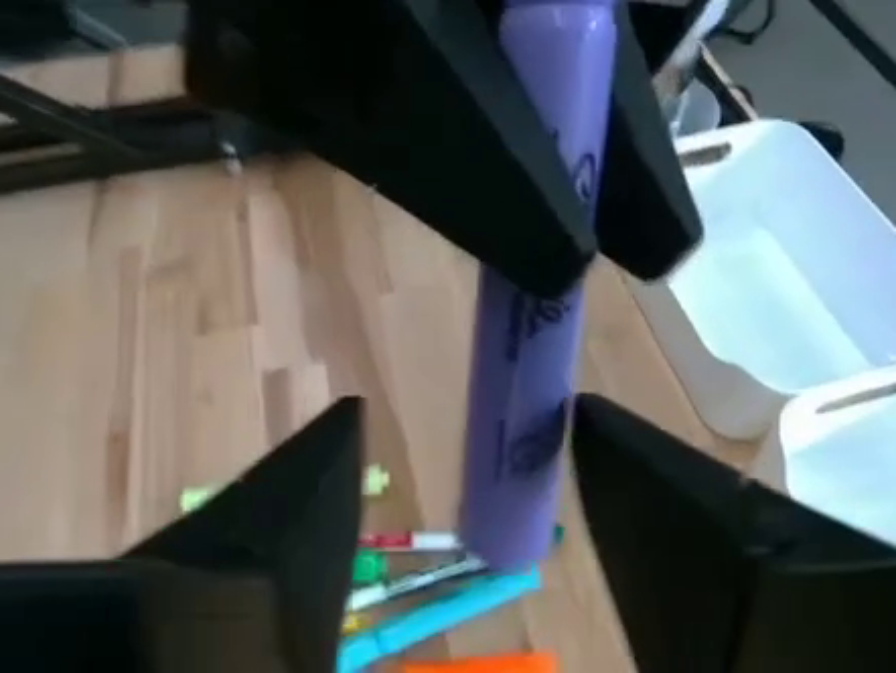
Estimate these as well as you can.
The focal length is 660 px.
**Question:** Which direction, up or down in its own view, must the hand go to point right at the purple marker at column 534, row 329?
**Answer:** Up.

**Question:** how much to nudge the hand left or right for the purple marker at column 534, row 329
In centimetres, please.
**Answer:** 0.8 centimetres to the right.

